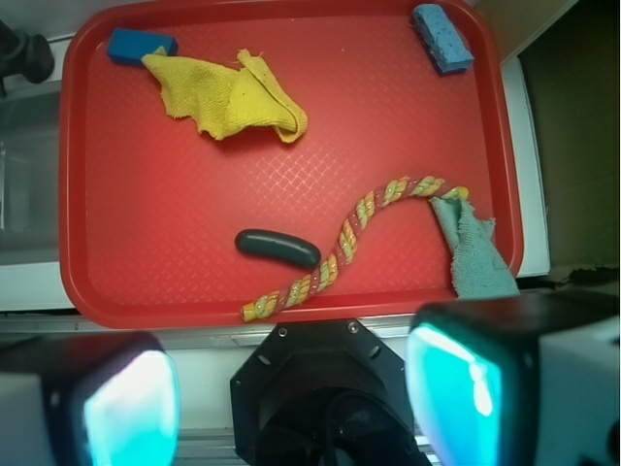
3D dist the blue sponge at column 442, row 38 to the tray at column 154, row 213: 33 cm
the tray at column 154, row 213 camera depth: 31 cm
viewer distance to the blue sponge at column 442, row 38: 31 cm
Distance (the pale teal cloth at column 475, row 252, the block at column 141, row 44): 39 cm
